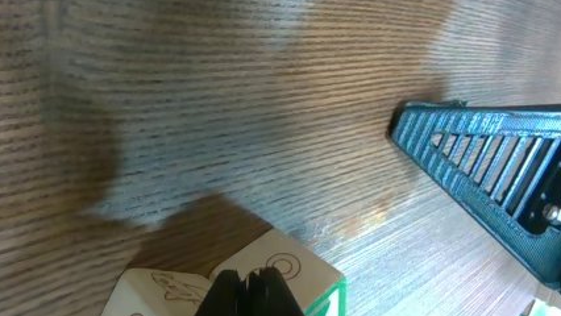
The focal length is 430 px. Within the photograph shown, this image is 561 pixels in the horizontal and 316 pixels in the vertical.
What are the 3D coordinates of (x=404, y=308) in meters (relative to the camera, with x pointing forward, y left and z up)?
(0.288, -0.080, -0.098)

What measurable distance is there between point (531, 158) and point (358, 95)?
0.218 feet

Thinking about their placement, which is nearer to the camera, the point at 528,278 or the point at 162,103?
the point at 162,103

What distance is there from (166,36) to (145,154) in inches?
1.10

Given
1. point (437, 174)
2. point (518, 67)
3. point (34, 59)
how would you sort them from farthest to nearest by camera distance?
point (518, 67) > point (437, 174) > point (34, 59)

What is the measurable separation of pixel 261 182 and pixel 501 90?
7.85 inches

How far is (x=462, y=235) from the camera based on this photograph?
32.2 cm

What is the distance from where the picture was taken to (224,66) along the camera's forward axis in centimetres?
10.7

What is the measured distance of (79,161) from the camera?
88mm

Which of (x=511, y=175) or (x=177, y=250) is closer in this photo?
(x=177, y=250)

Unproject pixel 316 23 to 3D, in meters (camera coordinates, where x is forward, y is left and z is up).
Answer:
(0.126, -0.010, 0.040)

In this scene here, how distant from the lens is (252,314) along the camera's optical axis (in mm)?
81

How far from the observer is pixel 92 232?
9.7cm

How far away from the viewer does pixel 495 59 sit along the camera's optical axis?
24.3 centimetres

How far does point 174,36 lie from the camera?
0.093m

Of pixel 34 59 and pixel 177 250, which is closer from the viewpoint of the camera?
pixel 34 59

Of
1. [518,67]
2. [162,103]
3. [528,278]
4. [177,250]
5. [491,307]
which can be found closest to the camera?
[162,103]

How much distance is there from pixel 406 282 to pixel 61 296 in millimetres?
217

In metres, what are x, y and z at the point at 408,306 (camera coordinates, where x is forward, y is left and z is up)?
(0.291, -0.084, -0.097)

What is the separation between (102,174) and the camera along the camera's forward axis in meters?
0.093

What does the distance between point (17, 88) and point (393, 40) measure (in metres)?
0.127

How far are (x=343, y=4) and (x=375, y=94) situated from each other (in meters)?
0.043

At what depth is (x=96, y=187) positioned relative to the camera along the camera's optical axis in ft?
0.306
